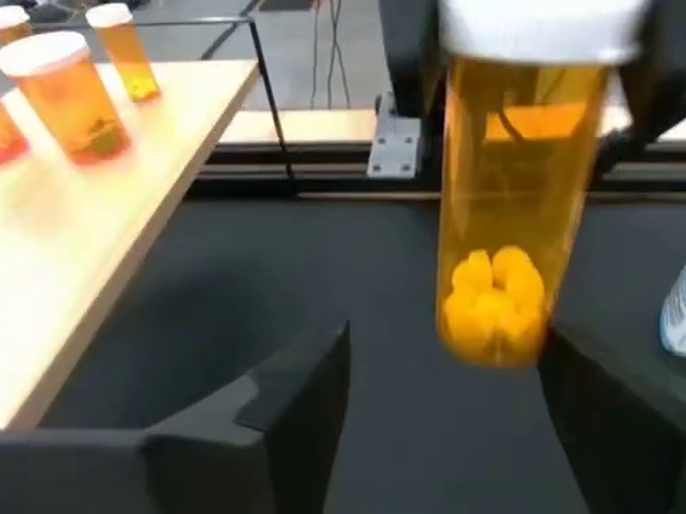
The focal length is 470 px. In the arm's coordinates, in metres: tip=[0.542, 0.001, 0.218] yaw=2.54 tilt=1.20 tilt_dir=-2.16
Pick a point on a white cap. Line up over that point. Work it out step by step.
White cap: pixel (512, 30)
Going straight down, the gripper lands at: (442, 342)
Error right in the image ≈ 0.008 m
Error up in the image ≈ -0.007 m, after correcting for the viewing angle (in raw pixels, the point is above the landing spot)
Image right, in the arm's axes = (cos(yaw), sin(yaw)) = (cos(2.54), sin(2.54)) = (-0.824, 0.566)
Image up, in the arm's axes = (-sin(yaw), cos(yaw)) = (-0.566, -0.824)
Move = error right × image right + error up × image up = 0.008 × (-0.824, 0.566) + (-0.007) × (-0.566, -0.824) = (-0.003, 0.010) m
Goal = tip + move = (0.542, 0.001) + (-0.003, 0.010) = (0.539, 0.011) m
Length of the move = √((-0.003)² + 0.010²) = 0.010 m
Lined up already (within 0.02 m)? 0.010 < 0.02, so yes
